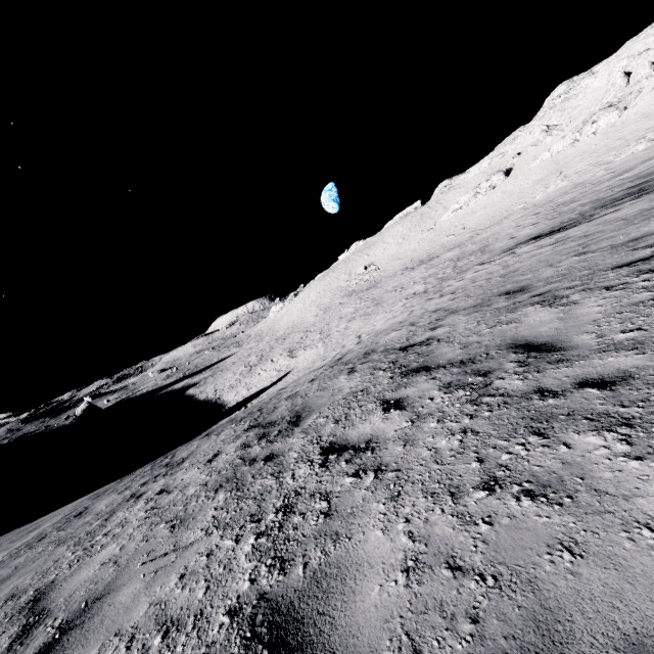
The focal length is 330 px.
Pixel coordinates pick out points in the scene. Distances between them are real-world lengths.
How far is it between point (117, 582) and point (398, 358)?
18.1ft

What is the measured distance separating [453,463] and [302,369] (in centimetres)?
2753

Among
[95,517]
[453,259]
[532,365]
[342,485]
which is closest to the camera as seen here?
[342,485]

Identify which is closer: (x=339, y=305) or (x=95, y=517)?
(x=95, y=517)

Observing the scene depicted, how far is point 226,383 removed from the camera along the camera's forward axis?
49.4m

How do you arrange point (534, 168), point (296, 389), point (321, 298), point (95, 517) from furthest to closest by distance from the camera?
point (321, 298), point (534, 168), point (296, 389), point (95, 517)

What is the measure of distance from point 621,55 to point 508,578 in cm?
7579

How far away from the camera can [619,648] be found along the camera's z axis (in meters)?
1.22

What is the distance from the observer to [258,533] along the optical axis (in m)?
3.09

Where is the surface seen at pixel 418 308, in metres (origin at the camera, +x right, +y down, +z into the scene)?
(4.50, -0.93, 16.09)

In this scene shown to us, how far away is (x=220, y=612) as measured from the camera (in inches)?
91.7

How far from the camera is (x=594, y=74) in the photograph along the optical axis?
5269 cm

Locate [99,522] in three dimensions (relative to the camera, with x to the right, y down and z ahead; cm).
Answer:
(-448, 385, 644)

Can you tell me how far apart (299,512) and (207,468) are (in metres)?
3.49

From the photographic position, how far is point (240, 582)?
8.31 feet

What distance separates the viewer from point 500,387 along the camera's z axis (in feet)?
11.7

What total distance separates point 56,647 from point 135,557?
0.98m

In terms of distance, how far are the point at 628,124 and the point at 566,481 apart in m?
54.0

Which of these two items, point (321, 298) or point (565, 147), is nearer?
point (565, 147)

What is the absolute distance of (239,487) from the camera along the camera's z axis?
436cm

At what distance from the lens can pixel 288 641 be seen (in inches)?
73.0

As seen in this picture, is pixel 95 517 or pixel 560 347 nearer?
pixel 560 347

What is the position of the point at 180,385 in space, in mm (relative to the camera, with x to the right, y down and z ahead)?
(-32596, 13061, 72688)
